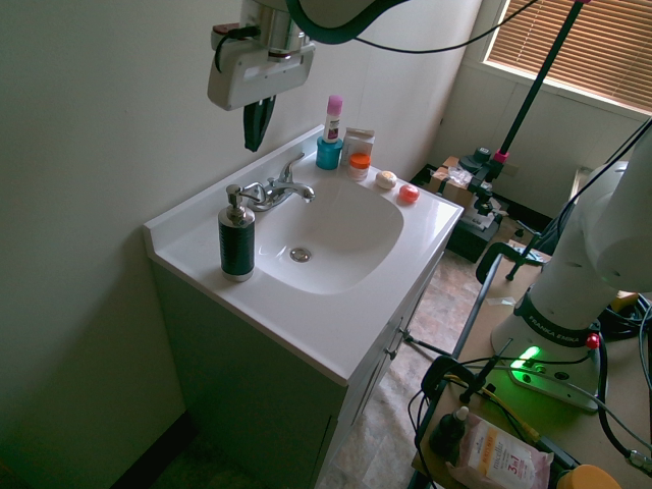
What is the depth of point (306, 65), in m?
0.630
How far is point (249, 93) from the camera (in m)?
0.550
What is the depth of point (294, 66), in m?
0.608
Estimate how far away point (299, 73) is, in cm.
62.6
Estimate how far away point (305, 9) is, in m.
0.411
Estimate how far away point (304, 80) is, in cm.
65.0
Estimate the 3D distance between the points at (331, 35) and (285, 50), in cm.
12.6
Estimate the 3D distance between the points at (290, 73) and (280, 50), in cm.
7.8
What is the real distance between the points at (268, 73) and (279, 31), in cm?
6.4
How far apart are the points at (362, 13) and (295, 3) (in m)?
0.071
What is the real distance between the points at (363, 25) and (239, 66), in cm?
17.1
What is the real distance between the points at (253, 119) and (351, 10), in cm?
26.0
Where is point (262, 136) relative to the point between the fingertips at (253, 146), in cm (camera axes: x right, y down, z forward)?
1.8, -1.3, -1.4
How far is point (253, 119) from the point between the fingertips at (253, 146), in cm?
5.6
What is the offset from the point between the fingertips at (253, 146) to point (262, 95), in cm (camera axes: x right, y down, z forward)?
2.9, -5.2, -8.8
